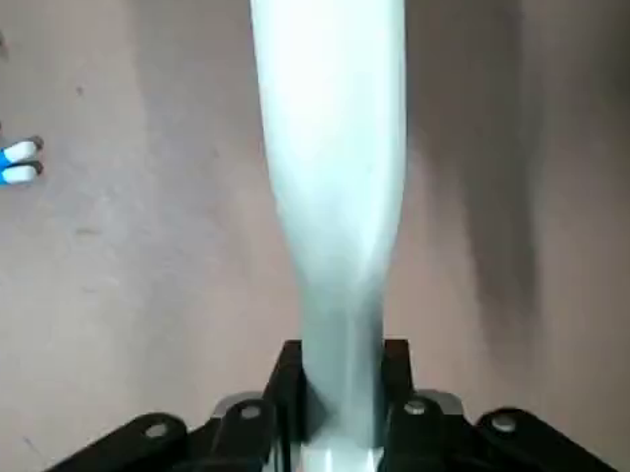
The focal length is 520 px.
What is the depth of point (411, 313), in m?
0.25
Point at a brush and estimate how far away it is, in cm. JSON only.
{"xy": [327, 100], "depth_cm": 10.5}
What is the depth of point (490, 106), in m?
0.23
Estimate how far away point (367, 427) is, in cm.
12.7
